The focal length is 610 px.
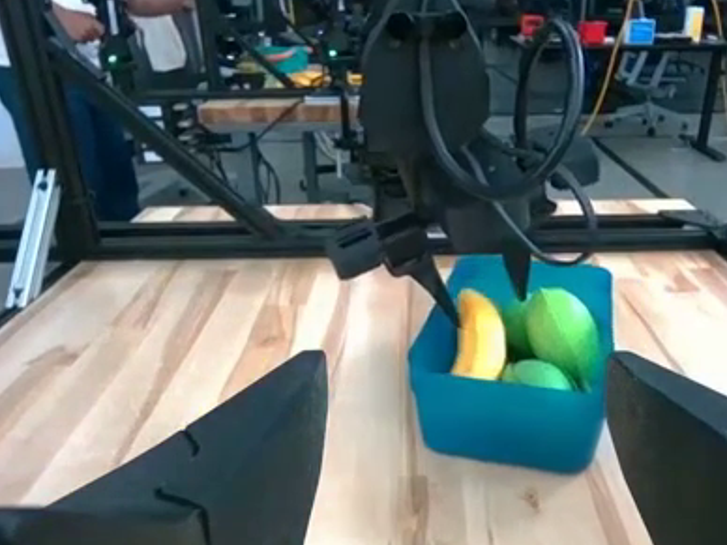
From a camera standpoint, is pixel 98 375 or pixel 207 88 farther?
pixel 207 88

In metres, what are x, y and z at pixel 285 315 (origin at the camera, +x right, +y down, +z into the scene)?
(-0.070, 0.040, 0.575)

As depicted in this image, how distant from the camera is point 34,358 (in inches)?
20.96

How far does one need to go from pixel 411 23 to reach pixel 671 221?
543mm

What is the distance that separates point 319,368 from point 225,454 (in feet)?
0.101

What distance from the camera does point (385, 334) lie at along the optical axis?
535mm

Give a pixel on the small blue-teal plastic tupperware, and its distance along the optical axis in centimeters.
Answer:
(512,429), 35.5 centimeters

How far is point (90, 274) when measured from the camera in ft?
2.244

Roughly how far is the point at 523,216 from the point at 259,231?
0.385 meters

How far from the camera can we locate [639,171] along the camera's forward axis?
3.572m

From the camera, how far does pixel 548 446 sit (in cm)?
35.4

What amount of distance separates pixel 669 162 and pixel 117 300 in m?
3.842

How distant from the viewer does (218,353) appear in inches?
20.60

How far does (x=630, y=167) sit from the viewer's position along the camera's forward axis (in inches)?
131.08

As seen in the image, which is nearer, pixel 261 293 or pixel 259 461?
pixel 259 461

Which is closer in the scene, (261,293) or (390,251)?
(390,251)

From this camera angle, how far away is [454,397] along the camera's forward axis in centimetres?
36.3

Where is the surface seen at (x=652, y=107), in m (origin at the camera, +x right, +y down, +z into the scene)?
(2.118, -1.208, 4.262)
